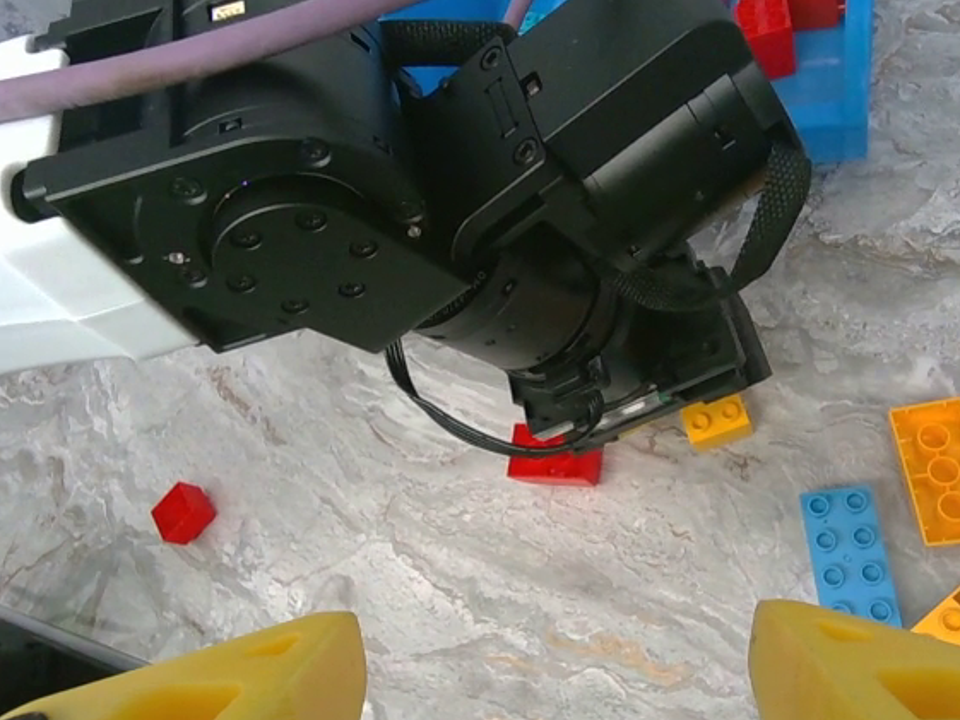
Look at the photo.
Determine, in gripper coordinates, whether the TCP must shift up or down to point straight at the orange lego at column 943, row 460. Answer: down
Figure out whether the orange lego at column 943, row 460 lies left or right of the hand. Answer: right
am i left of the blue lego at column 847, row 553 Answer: Yes
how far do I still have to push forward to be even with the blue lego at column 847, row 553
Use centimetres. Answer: 17
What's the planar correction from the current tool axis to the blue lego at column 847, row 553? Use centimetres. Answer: 13 to the right, 13 down
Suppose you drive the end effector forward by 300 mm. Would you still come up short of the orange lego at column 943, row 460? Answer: No
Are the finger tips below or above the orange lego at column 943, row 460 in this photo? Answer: Below
